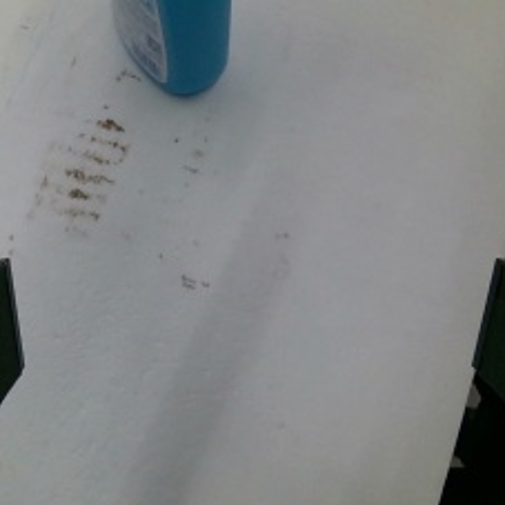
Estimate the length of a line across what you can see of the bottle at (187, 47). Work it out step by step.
True span ≈ 5.8 cm
Edges: (127, 47), (228, 47)
Span in pixels = 228 - 127 = 101 px
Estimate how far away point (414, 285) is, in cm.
26.9
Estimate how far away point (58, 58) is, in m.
0.292
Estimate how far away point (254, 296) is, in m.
0.268
